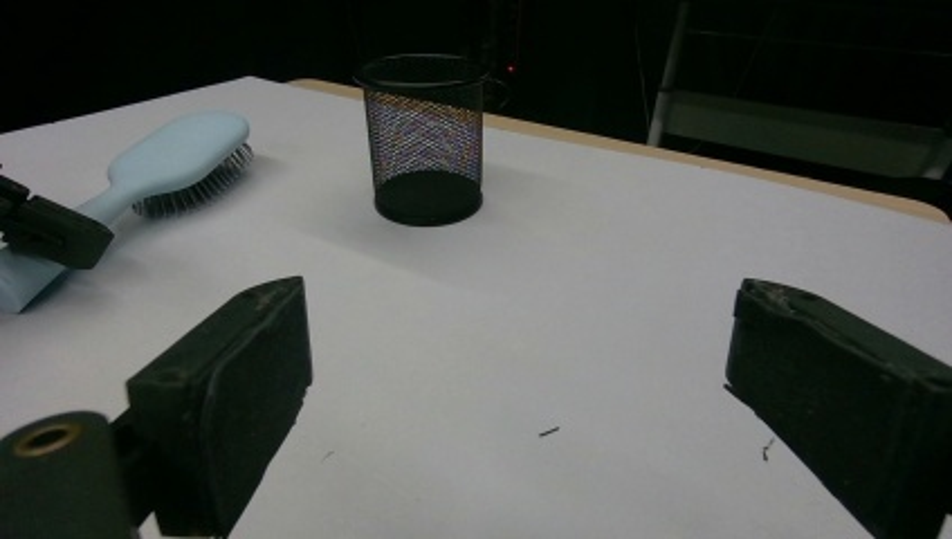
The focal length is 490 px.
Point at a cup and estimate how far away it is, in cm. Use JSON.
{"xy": [420, 86], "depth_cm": 28.5}
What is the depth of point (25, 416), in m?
0.210
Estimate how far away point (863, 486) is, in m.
0.068
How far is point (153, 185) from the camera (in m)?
0.330
